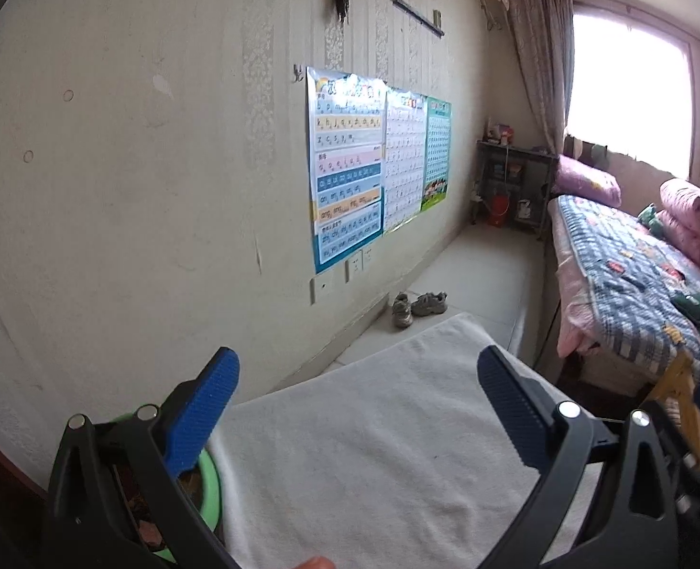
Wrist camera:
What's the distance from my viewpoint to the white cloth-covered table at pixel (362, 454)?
354 millimetres

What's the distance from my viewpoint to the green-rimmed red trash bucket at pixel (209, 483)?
275 millimetres

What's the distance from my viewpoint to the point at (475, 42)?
1460 millimetres

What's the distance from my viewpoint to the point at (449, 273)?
1663 millimetres

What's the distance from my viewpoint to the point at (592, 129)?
1655 millimetres

